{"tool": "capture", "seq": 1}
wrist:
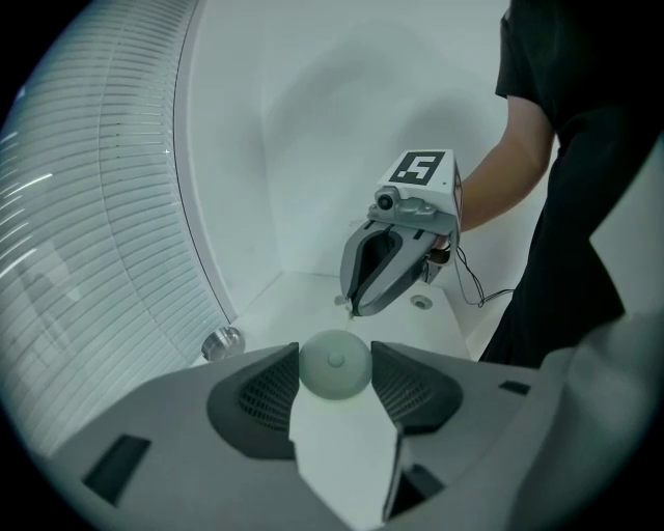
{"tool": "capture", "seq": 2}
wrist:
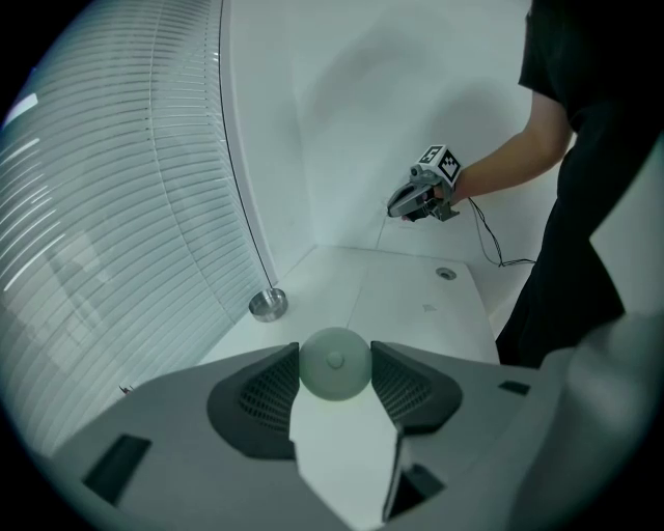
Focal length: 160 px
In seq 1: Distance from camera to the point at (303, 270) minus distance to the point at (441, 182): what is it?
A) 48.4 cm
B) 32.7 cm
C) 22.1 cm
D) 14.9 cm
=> A
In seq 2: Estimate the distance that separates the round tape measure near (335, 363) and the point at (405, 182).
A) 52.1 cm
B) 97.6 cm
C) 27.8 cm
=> A
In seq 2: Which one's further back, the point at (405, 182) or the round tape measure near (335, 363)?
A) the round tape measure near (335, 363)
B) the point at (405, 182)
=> B
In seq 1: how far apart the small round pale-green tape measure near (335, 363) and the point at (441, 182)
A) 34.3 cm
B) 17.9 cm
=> B
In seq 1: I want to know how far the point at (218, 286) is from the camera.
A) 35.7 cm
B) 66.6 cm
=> A
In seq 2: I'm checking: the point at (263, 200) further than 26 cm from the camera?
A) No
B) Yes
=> B
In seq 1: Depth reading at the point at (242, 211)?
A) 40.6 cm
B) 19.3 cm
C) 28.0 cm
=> A
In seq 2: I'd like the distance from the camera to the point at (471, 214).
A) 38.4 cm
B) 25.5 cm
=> A
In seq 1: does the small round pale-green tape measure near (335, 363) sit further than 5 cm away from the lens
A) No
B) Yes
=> B
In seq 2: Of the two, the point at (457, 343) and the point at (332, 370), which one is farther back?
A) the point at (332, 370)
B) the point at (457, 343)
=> B
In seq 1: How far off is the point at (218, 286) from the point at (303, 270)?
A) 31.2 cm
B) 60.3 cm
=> A
